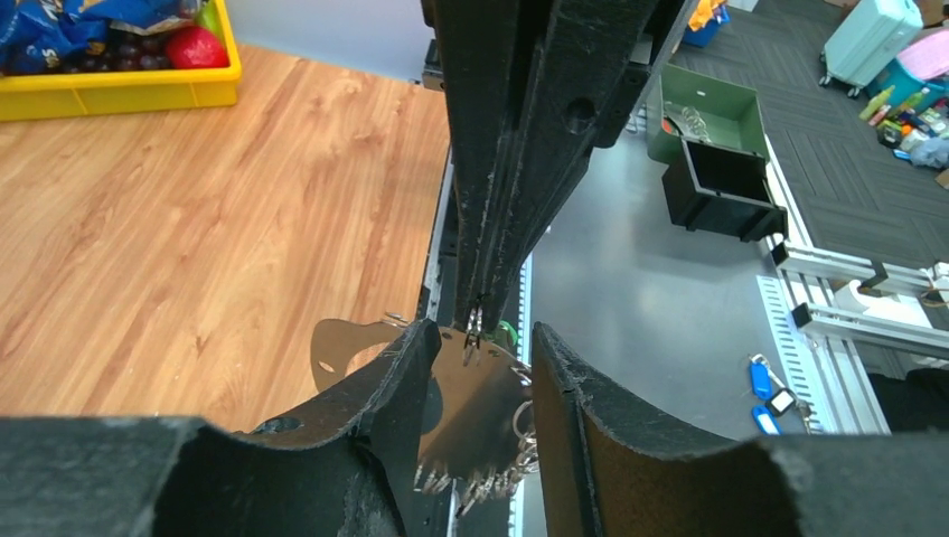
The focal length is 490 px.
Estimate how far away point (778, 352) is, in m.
0.623
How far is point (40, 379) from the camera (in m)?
0.427
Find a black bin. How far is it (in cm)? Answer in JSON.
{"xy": [716, 195], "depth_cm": 66.1}
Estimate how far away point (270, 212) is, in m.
0.584
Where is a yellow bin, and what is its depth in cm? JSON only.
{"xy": [44, 95], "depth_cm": 56.2}
